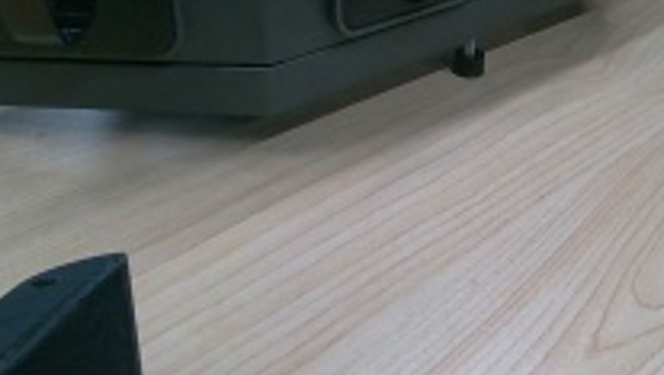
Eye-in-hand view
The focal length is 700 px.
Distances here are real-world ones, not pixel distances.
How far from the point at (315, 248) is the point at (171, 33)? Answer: 0.086 meters
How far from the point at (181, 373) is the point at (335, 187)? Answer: 0.095 meters
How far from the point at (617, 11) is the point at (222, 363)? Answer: 0.330 meters
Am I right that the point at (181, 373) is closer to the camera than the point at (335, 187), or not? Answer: Yes
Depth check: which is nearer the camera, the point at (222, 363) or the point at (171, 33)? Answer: The point at (222, 363)
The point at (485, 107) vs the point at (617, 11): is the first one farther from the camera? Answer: No
